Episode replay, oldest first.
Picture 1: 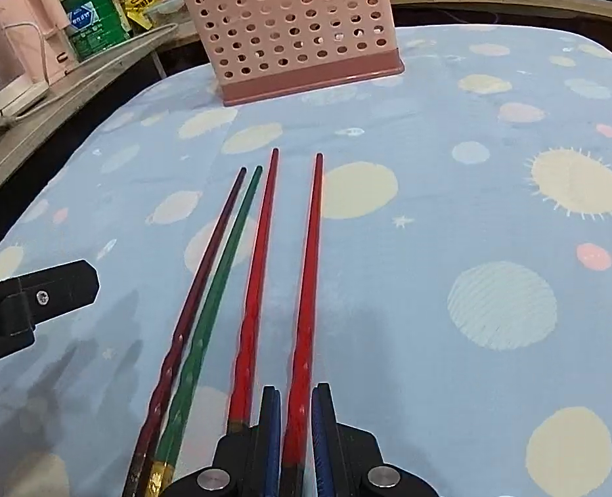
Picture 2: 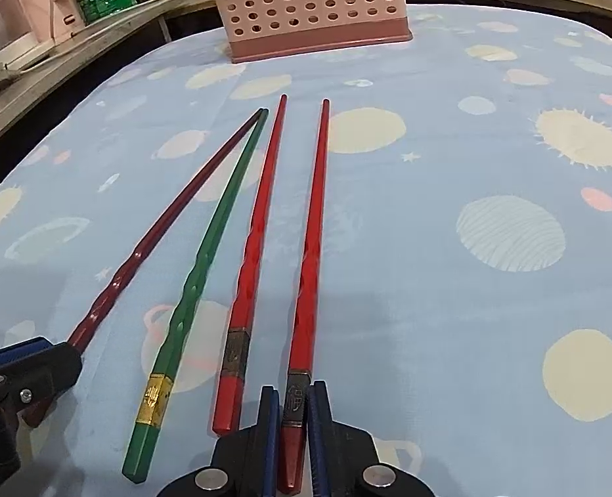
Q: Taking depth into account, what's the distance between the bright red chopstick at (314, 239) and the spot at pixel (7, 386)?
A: approximately 13.3 centimetres
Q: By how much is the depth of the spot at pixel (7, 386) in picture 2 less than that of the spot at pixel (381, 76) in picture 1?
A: 26.1 centimetres
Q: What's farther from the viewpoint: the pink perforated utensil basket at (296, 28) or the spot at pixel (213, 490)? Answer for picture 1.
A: the pink perforated utensil basket at (296, 28)
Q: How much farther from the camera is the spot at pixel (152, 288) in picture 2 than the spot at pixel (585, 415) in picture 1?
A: 6.3 centimetres
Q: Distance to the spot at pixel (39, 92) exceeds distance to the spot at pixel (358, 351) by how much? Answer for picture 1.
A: approximately 36.4 centimetres
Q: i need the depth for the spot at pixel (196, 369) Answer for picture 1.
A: approximately 17.1 centimetres
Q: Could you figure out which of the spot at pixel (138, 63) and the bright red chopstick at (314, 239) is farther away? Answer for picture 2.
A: the spot at pixel (138, 63)
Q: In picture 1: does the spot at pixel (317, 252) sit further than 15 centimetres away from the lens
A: yes
